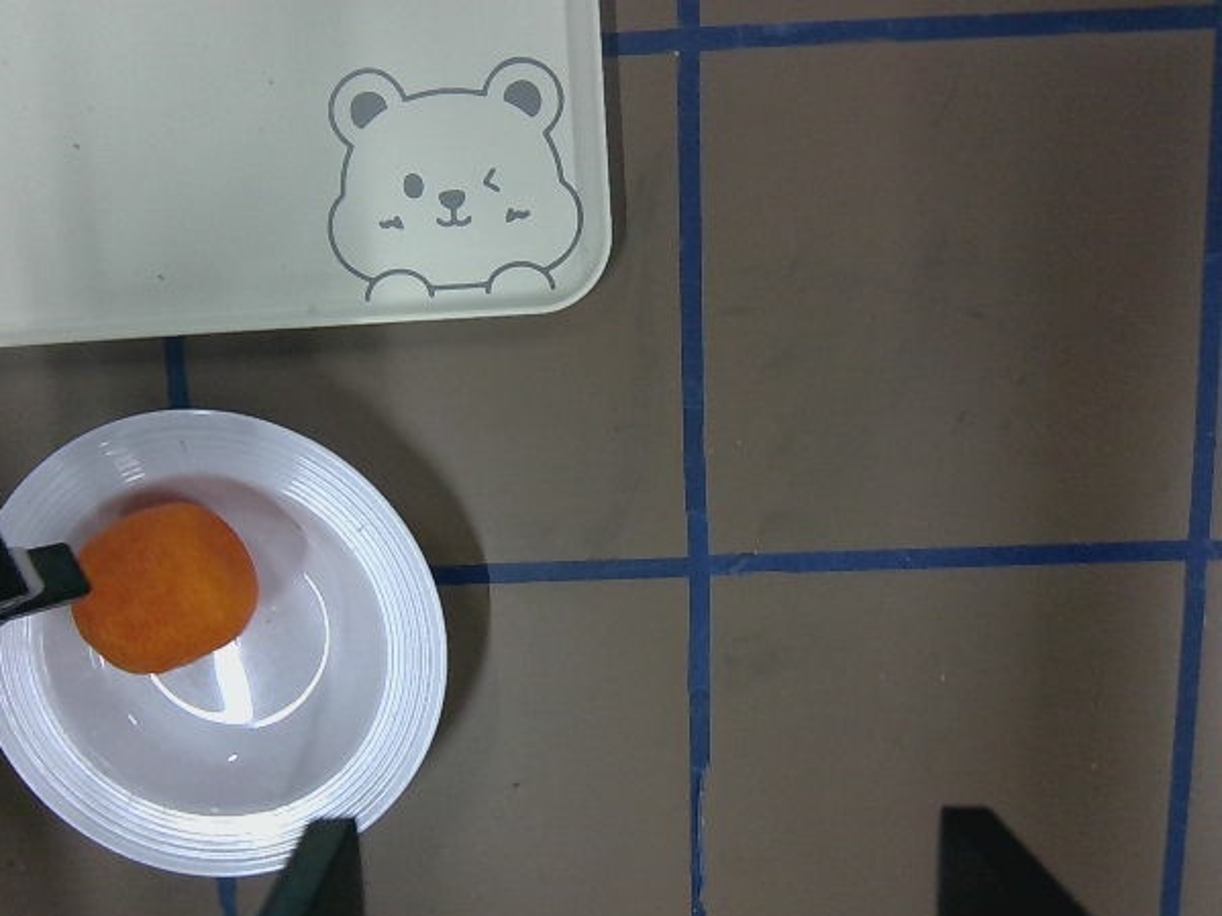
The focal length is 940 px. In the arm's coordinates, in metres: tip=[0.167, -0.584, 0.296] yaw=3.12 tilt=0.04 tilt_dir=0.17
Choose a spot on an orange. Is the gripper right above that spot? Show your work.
Orange: pixel (172, 572)
Spot straight below the gripper: (623, 548)
Error right in the picture ≈ -0.191 m
Error up in the picture ≈ 0.002 m
Picture right, in the arm's axes = (cos(yaw), sin(yaw)) = (cos(3.12), sin(3.12)) = (-1.000, 0.022)
Picture up, in the arm's axes = (-sin(yaw), cos(yaw)) = (-0.022, -1.000)
Move = error right · picture right + error up · picture up = -0.191 · (-1.000, 0.022) + 0.002 · (-0.022, -1.000) = (0.191, -0.006) m
New position = tip + move = (0.167, -0.584) + (0.191, -0.006) = (0.358, -0.590) m
Distance to move = √(0.191² + (-0.006)²) = 0.191 m
Lined up (within 0.02 m)? 0.191 ≥ 0.02, so no
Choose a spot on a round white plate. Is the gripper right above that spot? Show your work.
Round white plate: pixel (194, 770)
Spot straight below the gripper: (623, 548)
Error right in the picture ≈ -0.212 m
Error up in the picture ≈ -0.108 m
Picture right, in the arm's axes = (cos(yaw), sin(yaw)) = (cos(3.12), sin(3.12)) = (-1.000, 0.022)
Picture up, in the arm's axes = (-sin(yaw), cos(yaw)) = (-0.022, -1.000)
Move = error right · picture right + error up · picture up = -0.212 · (-1.000, 0.022) + (-0.108) · (-0.022, -1.000) = (0.214, 0.103) m
New position = tip + move = (0.167, -0.584) + (0.214, 0.103) = (0.381, -0.481) m
Distance to move = √(0.214² + 0.103²) = 0.237 m
Lined up (within 0.02 m)? 0.237 ≥ 0.02, so no
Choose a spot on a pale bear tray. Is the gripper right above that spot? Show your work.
Pale bear tray: pixel (149, 168)
Spot straight below the gripper: (623, 548)
Error right in the picture ≈ -0.213 m
Error up in the picture ≈ 0.180 m
Picture right, in the arm's axes = (cos(yaw), sin(yaw)) = (cos(3.12), sin(3.12)) = (-1.000, 0.022)
Picture up, in the arm's axes = (-sin(yaw), cos(yaw)) = (-0.022, -1.000)
Move = error right · picture right + error up · picture up = -0.213 · (-1.000, 0.022) + 0.180 · (-0.022, -1.000) = (0.209, -0.185) m
New position = tip + move = (0.167, -0.584) + (0.209, -0.185) = (0.376, -0.769) m
Distance to move = √(0.209² + (-0.185)²) = 0.279 m
Lined up (within 0.02 m)? 0.279 ≥ 0.02, so no
